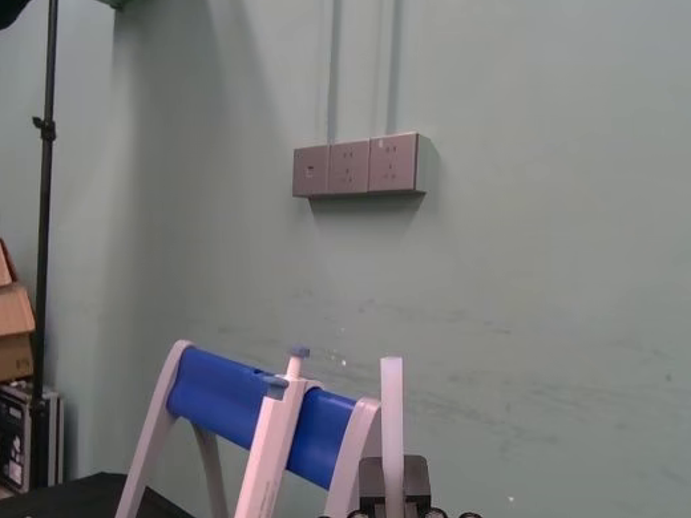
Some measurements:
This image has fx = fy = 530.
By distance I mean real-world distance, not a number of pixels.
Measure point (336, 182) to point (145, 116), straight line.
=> 0.727 metres
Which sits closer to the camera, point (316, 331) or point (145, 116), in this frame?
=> point (316, 331)
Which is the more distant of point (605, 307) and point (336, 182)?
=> point (336, 182)
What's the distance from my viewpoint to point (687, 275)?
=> 0.577 metres
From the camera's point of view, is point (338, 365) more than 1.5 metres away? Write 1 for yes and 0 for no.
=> 0
